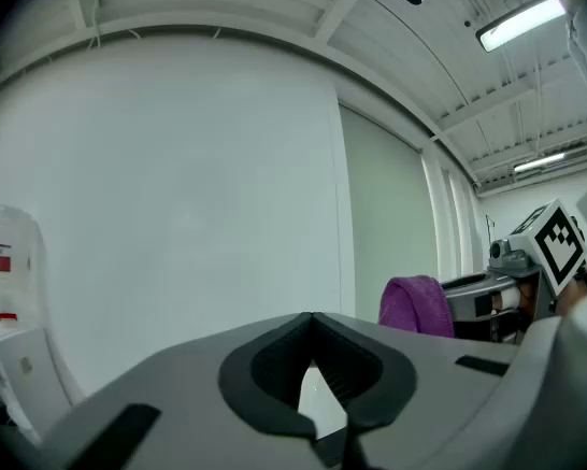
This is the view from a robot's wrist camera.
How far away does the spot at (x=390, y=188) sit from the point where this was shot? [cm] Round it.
roughly 131 cm

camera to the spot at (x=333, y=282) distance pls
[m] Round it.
roughly 0.75 m

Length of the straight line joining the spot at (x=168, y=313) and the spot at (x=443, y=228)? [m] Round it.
roughly 2.50 m

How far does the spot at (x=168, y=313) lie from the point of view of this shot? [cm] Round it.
roughly 49 cm

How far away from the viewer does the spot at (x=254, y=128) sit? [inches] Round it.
roughly 28 in

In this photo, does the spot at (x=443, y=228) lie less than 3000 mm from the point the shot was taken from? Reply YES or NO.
YES

